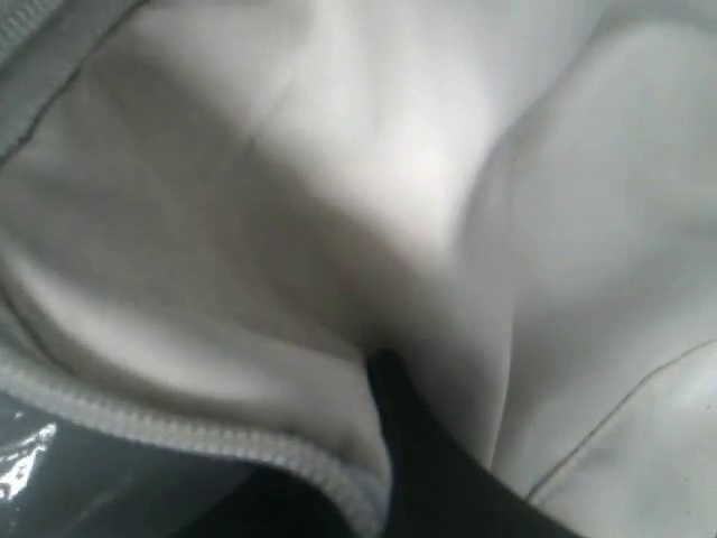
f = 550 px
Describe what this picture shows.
It is a close-up, slightly blurry view into an open fabric pouch or bag with a pale grey lining, a zipper along its edge, and a dark shape at the bottom.
Depth to the surface at [178, 228], please. Answer in a sentence.
The distance between the camera and the surface at [178, 228] comes out to 4.1 inches.
i need the depth for the surface at [263, 518]
Answer in a sentence.
The surface at [263, 518] sits 2.4 inches from the camera.
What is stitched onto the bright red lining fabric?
The lining is pale grey, not red.
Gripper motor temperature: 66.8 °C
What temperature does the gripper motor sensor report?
66.8 °C
Distance of the zipper tape seen at [168, 432] from camera < 1 inch?
no
Depth of the surface at [689, 325] from the viewer? Answer in a sentence.
Looking through the camera, the surface at [689, 325] is about 5.6 inches away.
